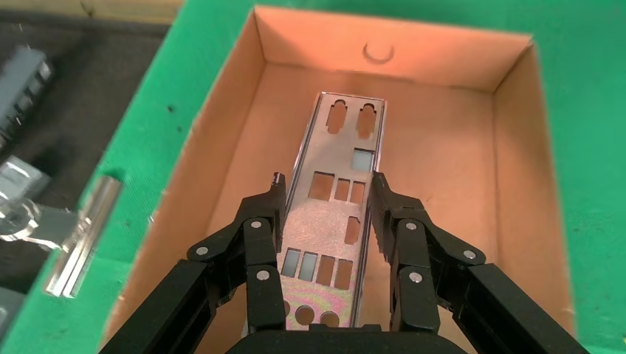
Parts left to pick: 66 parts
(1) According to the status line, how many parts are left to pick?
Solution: 66 parts
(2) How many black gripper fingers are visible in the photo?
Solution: Two fingers
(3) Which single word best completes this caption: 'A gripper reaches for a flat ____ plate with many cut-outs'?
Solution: Metal
(4) Depth estimate for the box floor at pixel column 443, row 147, please.
Solution: Looks like 25.6 cm.
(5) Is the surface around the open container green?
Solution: Yes, it's green
